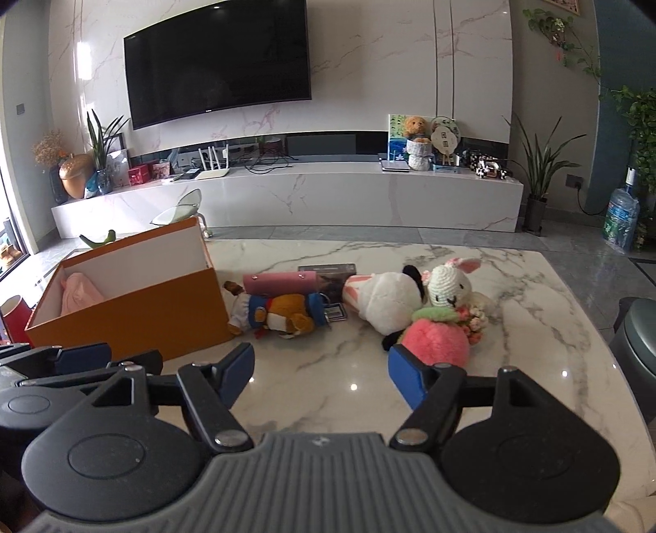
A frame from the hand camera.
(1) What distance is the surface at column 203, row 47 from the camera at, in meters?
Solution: 1.288 m.
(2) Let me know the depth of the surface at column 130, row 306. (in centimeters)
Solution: 32.2 cm.
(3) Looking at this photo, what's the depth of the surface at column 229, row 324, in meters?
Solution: 0.393 m.
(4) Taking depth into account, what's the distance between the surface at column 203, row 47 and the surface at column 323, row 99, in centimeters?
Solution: 78.3 cm.
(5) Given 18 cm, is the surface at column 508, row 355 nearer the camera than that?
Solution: No.
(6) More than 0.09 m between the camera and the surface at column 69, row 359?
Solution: Yes.
